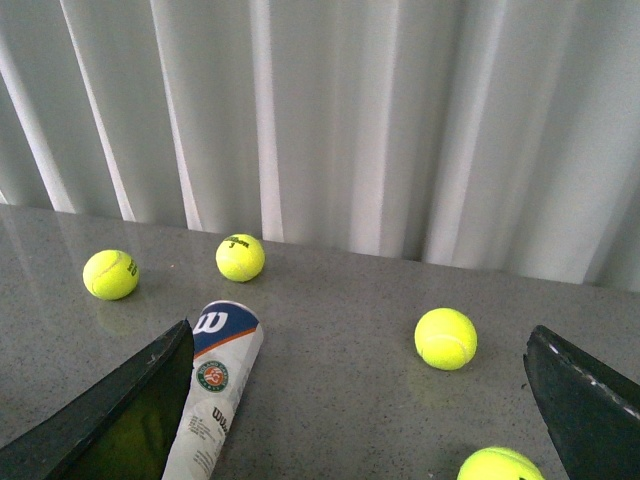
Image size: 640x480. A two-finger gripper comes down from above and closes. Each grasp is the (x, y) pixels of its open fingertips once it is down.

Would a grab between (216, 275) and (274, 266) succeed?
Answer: No

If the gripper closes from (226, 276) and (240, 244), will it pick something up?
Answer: Yes

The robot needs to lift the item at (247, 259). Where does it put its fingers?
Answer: [[213, 264], [268, 254]]

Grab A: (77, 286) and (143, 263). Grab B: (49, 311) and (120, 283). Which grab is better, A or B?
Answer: A

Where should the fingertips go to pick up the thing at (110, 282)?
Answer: [[80, 286], [142, 265]]

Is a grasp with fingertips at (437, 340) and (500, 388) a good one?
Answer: No

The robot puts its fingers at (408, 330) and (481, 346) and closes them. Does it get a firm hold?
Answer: Yes

